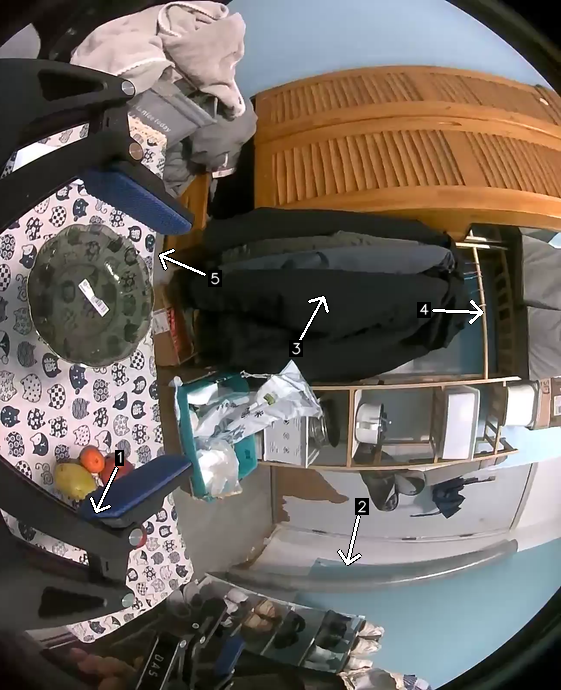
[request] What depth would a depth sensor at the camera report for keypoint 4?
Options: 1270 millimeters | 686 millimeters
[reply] 686 millimeters
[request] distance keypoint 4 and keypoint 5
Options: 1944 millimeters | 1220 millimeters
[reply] 1220 millimeters
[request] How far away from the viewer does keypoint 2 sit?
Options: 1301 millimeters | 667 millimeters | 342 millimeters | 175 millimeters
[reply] 1301 millimeters
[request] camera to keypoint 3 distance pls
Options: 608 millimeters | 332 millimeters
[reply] 608 millimeters
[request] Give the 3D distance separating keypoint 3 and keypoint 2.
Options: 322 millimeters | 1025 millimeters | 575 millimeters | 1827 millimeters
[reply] 1827 millimeters
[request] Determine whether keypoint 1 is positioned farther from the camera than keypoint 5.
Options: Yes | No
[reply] No
